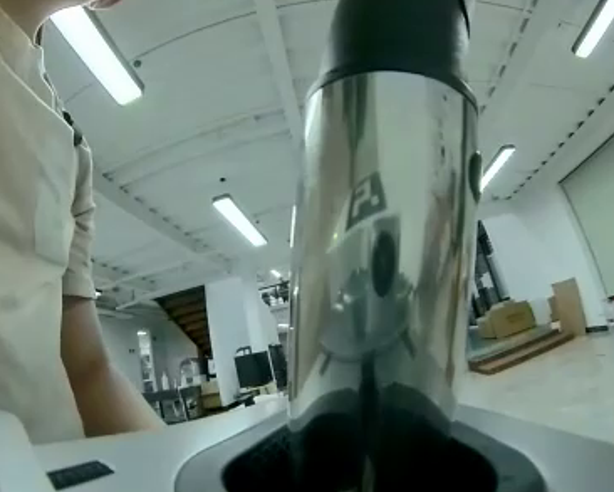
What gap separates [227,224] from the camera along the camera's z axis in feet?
11.50

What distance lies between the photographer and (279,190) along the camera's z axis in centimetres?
304.2

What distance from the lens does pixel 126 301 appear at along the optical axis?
4.82 meters

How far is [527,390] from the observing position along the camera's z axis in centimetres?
176.5

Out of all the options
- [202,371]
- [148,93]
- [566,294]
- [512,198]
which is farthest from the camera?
[202,371]

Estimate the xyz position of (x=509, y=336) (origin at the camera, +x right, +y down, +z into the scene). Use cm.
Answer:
(372.9, 166.1, 361.0)

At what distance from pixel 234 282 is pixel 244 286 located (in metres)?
0.42

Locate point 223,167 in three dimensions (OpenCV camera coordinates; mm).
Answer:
(-837, -786, 2536)

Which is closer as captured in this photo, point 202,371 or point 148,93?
point 148,93

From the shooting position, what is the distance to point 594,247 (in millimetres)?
2395

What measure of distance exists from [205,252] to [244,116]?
7.841 ft

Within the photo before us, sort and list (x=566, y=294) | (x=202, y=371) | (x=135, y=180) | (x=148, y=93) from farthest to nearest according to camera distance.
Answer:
(x=202, y=371), (x=566, y=294), (x=135, y=180), (x=148, y=93)

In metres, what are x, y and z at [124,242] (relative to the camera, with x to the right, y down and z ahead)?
(-2.558, -0.092, 3.336)

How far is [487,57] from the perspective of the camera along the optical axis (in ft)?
5.17

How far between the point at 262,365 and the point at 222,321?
1.37m

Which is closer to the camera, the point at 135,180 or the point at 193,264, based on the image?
the point at 135,180

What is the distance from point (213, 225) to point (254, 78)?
215.3 cm

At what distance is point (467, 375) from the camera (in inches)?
123.91

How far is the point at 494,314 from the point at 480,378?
5.801ft

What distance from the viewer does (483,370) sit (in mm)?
2902

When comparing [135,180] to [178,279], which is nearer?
[135,180]

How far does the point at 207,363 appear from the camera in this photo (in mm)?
5137

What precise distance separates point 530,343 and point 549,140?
3230mm
